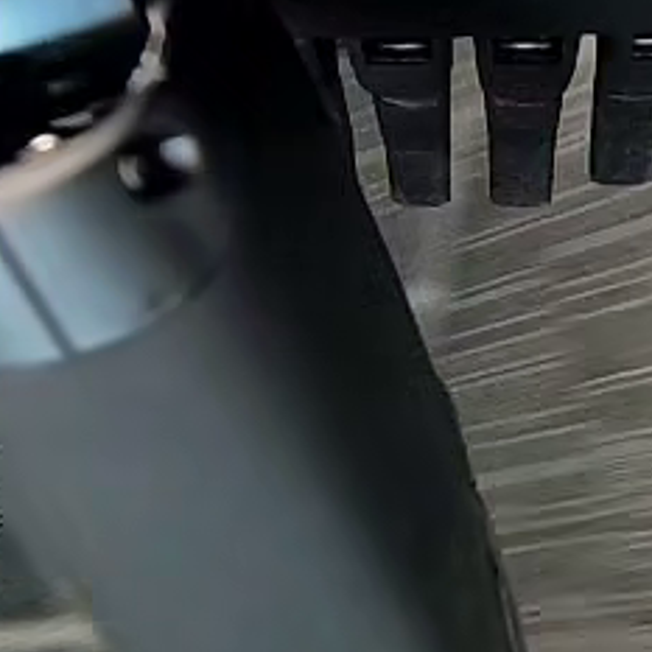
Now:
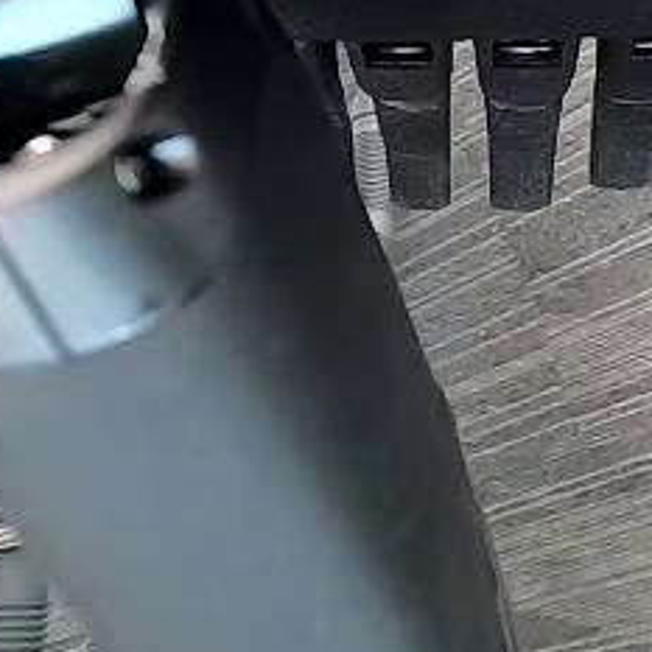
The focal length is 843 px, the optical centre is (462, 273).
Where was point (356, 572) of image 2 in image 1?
on the gripper
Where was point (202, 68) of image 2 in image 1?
on the gripper
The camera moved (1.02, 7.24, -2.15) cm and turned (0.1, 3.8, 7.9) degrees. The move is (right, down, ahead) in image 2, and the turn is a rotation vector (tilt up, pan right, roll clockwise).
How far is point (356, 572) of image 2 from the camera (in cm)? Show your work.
Same point in image 1: it moves with the camera, so can't triangulate
Depth by eye ≈ 6.2 cm
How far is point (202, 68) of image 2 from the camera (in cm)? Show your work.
Same point in image 1: it moves with the camera, so can't triangulate
Depth by eye ≈ 5.2 cm
